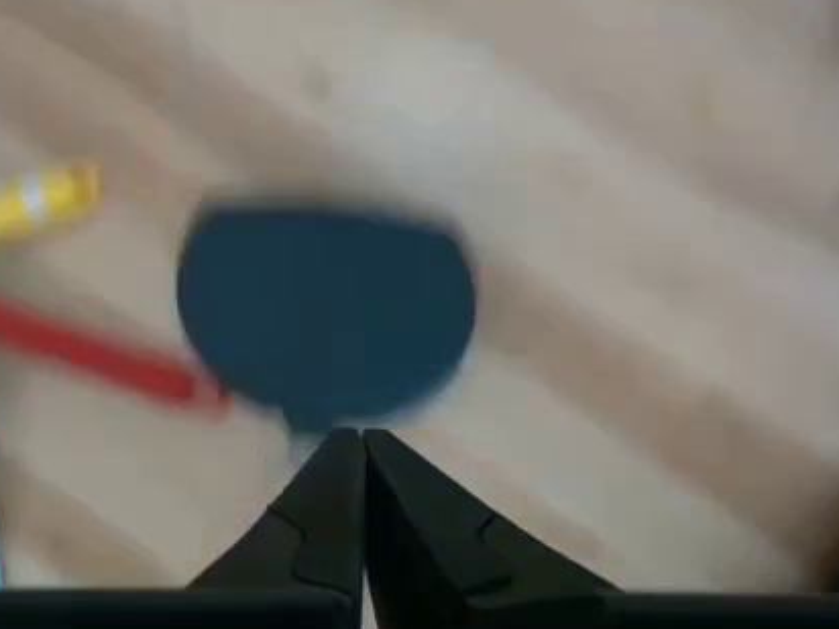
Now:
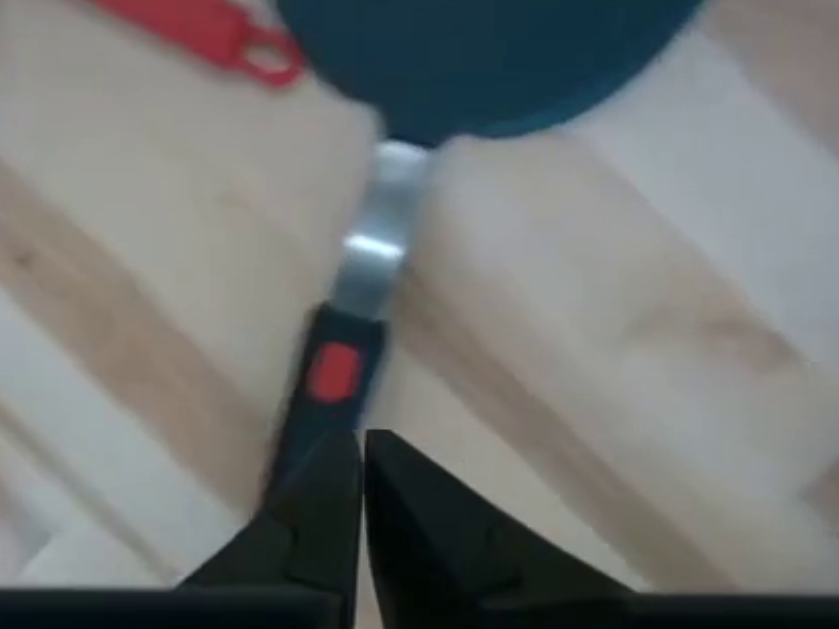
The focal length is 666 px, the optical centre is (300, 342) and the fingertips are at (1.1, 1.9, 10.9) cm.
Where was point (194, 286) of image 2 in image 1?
[179, 550]
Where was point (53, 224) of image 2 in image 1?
[80, 519]
